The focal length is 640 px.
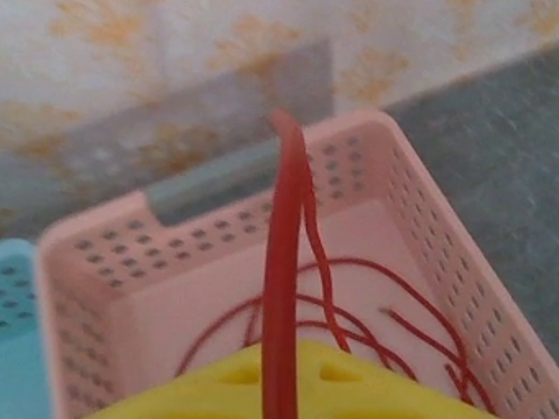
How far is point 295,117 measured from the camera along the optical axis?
1.463ft

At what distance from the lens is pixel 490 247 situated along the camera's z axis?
0.402 metres

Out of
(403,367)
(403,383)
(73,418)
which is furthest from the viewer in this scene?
(403,367)

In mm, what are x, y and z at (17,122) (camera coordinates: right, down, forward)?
(-151, -50, 370)

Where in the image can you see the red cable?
[285,285]

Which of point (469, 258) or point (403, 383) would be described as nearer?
point (403, 383)

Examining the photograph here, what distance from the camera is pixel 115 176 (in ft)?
1.432

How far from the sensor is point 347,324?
1.272 feet

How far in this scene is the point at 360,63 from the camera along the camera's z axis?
424 mm

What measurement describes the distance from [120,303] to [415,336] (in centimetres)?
18.2

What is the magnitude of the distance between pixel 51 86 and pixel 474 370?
0.932ft

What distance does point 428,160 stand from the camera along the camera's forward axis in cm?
43.9

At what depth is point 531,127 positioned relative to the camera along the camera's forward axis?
439 millimetres

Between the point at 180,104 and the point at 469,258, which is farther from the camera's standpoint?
the point at 180,104

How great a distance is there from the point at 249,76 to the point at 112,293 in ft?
0.522

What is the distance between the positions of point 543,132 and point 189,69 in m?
0.244

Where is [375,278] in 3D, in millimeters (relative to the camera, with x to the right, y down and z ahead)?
(59, 41, 400)

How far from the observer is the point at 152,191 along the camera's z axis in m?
0.358
